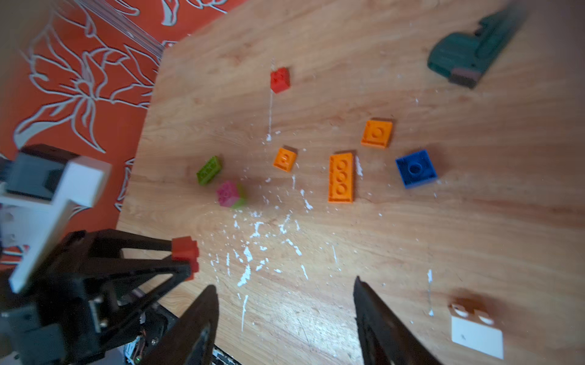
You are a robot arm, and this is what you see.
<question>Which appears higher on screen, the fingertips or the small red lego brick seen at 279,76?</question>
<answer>the small red lego brick seen at 279,76</answer>
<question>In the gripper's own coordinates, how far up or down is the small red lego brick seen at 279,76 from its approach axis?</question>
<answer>up: 3.0in</answer>
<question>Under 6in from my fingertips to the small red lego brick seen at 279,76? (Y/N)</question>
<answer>N</answer>
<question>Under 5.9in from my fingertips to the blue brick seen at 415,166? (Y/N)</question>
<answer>N</answer>
